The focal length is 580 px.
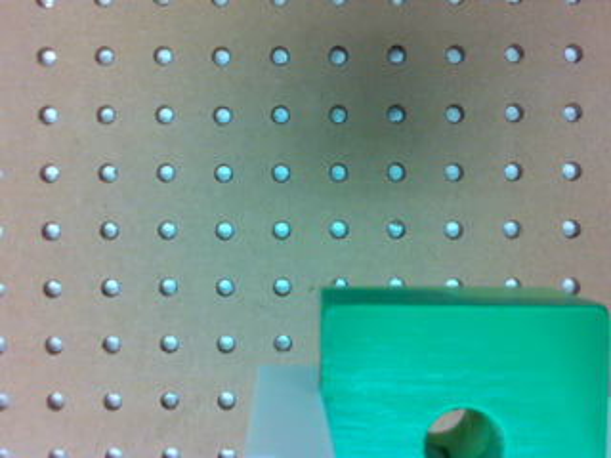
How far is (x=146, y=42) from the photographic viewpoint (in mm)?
245

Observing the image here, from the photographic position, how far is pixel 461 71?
245 mm

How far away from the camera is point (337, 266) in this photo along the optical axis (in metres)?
0.249

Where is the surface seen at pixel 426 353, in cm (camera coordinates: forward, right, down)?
(11.4, 2.3, 2.4)

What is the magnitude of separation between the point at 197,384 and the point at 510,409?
165 mm

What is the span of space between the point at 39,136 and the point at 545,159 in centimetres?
21.2

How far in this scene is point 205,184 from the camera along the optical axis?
24.7cm

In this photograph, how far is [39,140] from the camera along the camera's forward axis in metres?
0.248

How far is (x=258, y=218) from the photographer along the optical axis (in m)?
0.248

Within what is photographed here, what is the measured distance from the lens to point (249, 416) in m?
0.252

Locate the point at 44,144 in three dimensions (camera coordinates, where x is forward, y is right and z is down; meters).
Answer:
(0.248, -0.110, -0.035)

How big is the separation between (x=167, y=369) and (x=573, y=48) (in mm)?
218

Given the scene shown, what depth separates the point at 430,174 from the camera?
0.247 meters

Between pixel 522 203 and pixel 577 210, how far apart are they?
2.3 cm

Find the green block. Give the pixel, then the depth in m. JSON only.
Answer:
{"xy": [457, 367], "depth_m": 0.114}
